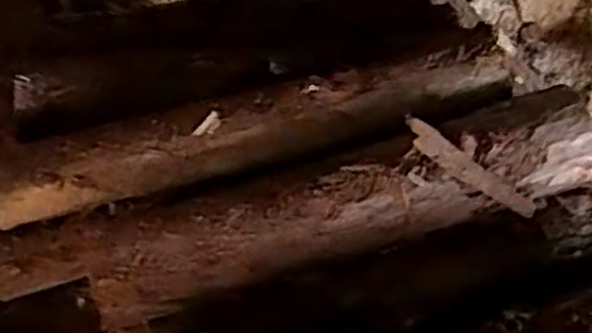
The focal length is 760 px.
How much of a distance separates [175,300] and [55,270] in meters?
0.14

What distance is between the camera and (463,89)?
2.284 ft

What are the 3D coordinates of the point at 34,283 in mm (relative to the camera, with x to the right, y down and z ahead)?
(-243, 109, 705)

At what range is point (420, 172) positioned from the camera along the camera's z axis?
25.45 inches

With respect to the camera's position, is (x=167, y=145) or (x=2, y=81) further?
(x=2, y=81)

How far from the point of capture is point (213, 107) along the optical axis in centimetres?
70.5

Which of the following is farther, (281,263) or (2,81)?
(2,81)

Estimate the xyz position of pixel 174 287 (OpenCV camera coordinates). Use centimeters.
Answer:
(-10.2, 10.2, 63.4)

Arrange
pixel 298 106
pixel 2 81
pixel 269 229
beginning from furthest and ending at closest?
pixel 2 81
pixel 298 106
pixel 269 229

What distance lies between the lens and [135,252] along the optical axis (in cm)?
63.5

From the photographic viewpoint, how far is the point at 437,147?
647 millimetres

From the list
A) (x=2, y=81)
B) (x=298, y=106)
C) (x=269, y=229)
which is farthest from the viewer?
(x=2, y=81)

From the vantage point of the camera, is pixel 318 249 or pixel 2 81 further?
pixel 2 81

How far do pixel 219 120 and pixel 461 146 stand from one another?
218 mm

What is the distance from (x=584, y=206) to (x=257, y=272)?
0.30 m

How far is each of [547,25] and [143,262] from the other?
0.86m

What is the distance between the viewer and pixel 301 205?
63.9cm

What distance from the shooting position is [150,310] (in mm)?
640

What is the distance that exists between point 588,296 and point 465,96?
0.671 feet

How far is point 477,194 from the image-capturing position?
652 mm

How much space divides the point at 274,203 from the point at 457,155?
0.16 m

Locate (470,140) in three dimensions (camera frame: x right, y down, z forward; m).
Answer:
(0.148, -0.022, 0.647)

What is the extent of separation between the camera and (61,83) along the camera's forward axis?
75.1 cm
